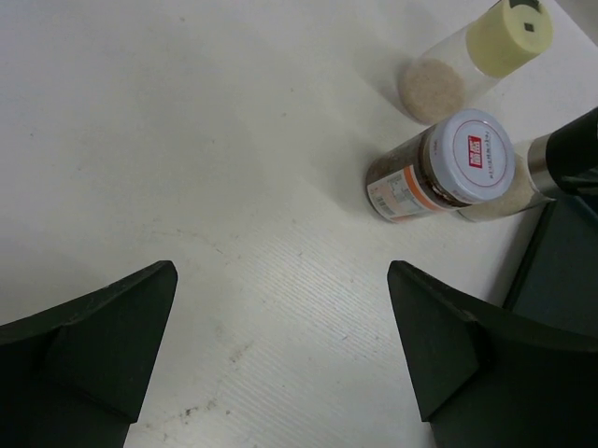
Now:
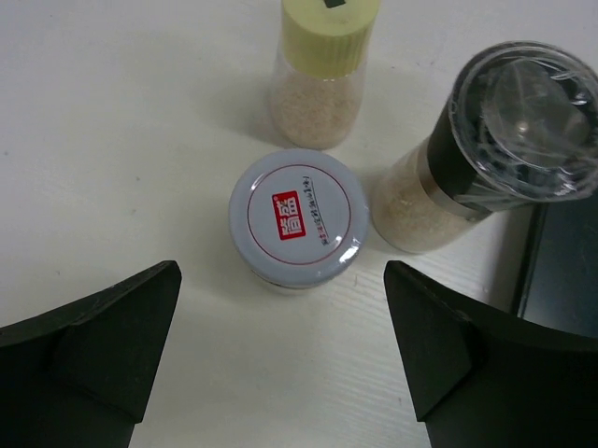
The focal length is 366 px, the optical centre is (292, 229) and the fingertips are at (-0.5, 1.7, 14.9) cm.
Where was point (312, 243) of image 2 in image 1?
[484, 174]
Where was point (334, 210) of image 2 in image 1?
[498, 159]
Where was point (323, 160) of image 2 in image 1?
[497, 125]
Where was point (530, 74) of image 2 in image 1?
out of view
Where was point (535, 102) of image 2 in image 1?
out of view
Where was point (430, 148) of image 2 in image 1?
[553, 138]
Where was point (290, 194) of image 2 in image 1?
[477, 139]
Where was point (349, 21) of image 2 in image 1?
[534, 44]
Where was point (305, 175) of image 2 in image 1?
[486, 131]
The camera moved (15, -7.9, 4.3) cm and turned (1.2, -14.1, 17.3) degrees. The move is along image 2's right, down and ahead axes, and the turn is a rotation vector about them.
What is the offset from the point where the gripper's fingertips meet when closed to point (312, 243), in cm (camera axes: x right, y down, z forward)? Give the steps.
Match in image 1: (484, 174)
Lens distortion: small
Corrected for the turn = (484, 174) rotated by (-1.2, 14.1, -17.3) degrees = (585, 94)
Parallax in x = 585 - 312 = 273 px
Pixels from centre = 585 - 292 = 293 px
Depth = (focal length × move right - pixels from centre × move ahead) / parallax = (366 × 15 - 293 × 4.3) / 273 = (5490 - 1259.9) / 273 = 4230.1 / 273 = 15.5 cm
Right of the camera = (x - centre x) × depth / focal length = (312 - 292) × 15.5 / 366 = 0.8 cm
Down from the camera = (y - centre y) × depth / focal length = (243 - 229) × 15.5 / 366 = 0.6 cm
Offset = (right, down, depth) - fingertips = (0.8, 0.6, 15.5) - (-0.5, 1.7, 14.9) = (1.3, -1.1, 0.6) cm
Between the fingers? maybe
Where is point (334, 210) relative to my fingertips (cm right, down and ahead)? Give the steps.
Match in image 1: (498, 159)
Lens distortion: small
Corrected for the turn = (498, 159) rotated by (-1.2, 14.1, -17.3) degrees = (598, 71)
Parallax in x = 598 - 334 = 264 px
Pixels from centre = 598 - 292 = 306 px
Depth = (focal length × move right - pixels from centre × move ahead) / parallax = (366 × 15 - 306 × 4.3) / 264 = (5490 - 1315.8) / 264 = 4174.2 / 264 = 15.8 cm
Right of the camera = (x - centre x) × depth / focal length = (334 - 292) × 15.8 / 366 = 1.8 cm
Down from the camera = (y - centre y) × depth / focal length = (210 - 229) × 15.8 / 366 = -0.8 cm
Offset = (right, down, depth) - fingertips = (1.8, -0.8, 15.8) - (-0.5, 1.7, 14.9) = (2.3, -2.5, 0.9) cm
Between the fingers? no
